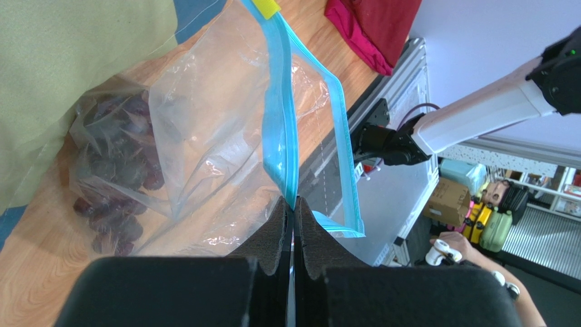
Determine the length of the bag at pixel (495, 234).
A: 1.1ft
B: 0.8ft
C: 0.5ft
D: 1.6ft
Answer: D
